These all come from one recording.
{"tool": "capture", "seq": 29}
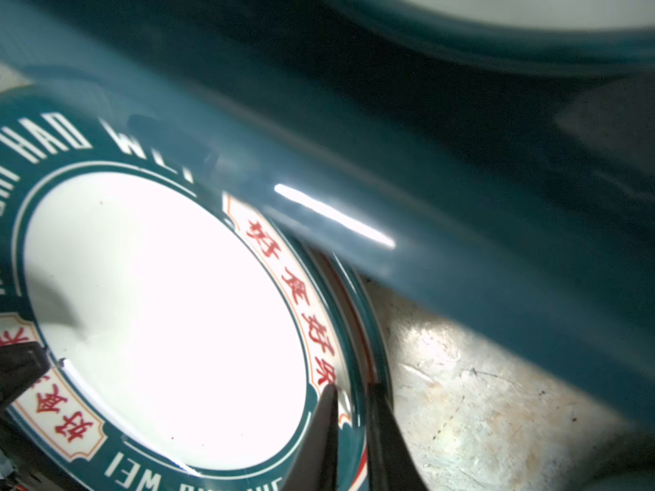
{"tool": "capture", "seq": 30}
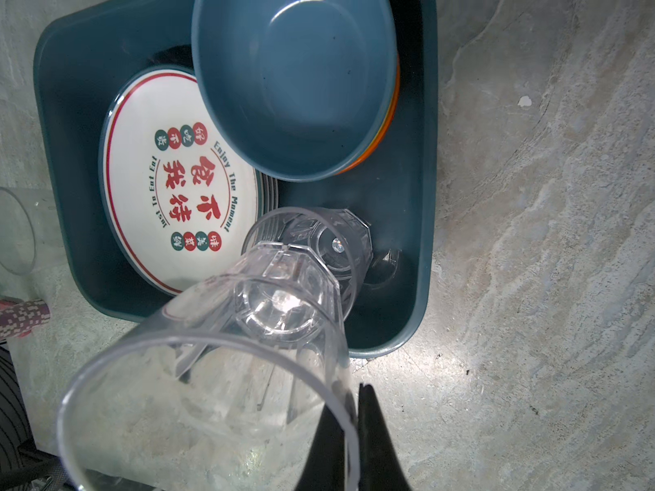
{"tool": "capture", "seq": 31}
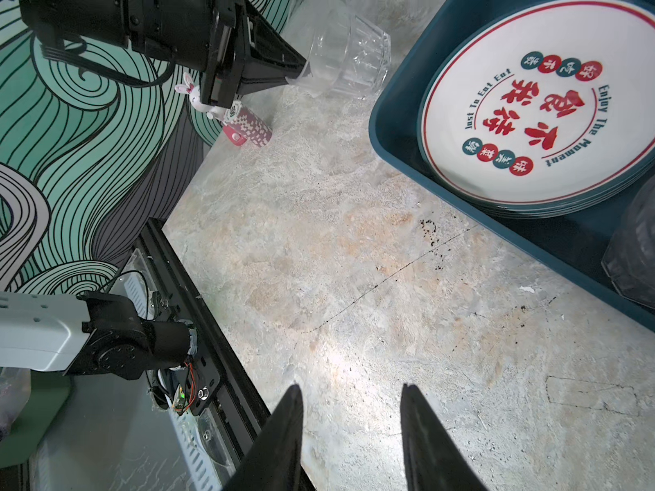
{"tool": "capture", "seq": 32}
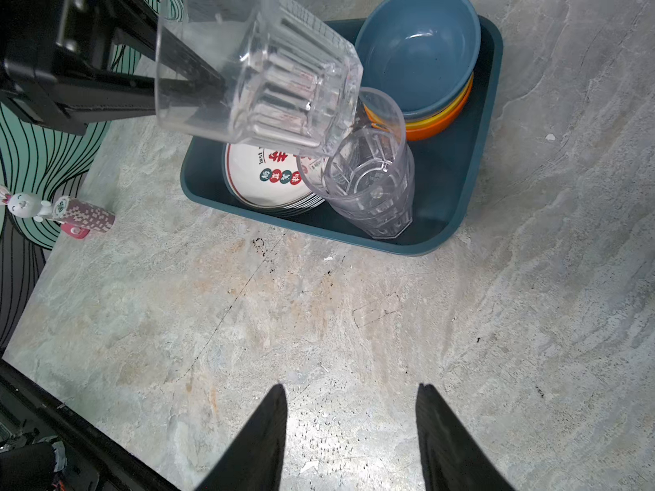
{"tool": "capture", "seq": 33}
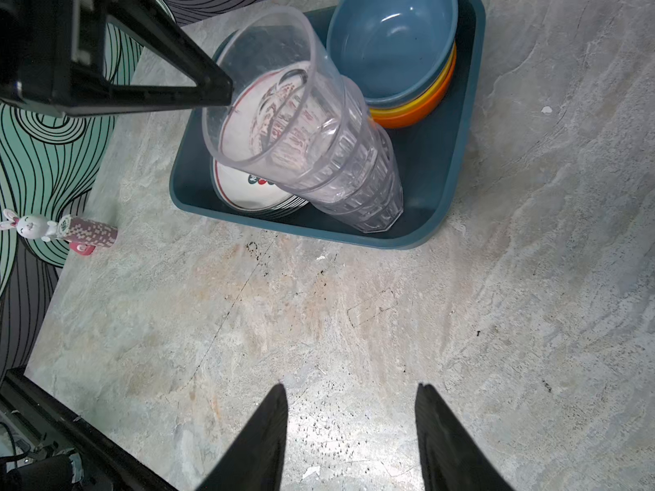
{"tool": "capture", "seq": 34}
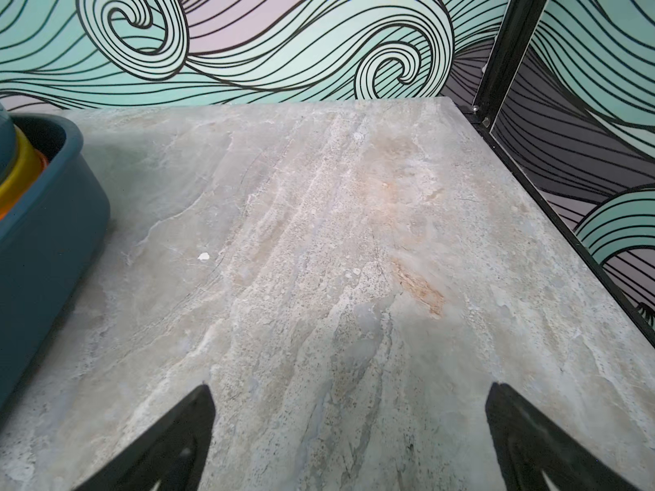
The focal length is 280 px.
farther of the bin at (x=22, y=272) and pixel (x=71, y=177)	Pixel (x=71, y=177)
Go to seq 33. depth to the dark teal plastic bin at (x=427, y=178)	11.3 in
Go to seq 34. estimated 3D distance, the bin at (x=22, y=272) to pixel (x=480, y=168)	14.8 in
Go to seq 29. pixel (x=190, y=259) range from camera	4.5 in
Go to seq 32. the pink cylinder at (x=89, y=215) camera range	19.5 in
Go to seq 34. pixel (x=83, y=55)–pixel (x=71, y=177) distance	11.3 in
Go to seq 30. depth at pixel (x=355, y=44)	6.4 in
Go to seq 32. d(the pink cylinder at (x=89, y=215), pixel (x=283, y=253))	14.4 in
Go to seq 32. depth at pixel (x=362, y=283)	12.4 in
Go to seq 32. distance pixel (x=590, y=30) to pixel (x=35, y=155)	35.9 in
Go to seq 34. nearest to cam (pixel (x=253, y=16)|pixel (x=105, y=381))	Pixel (x=105, y=381)
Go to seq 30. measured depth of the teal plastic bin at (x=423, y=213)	6.4 in
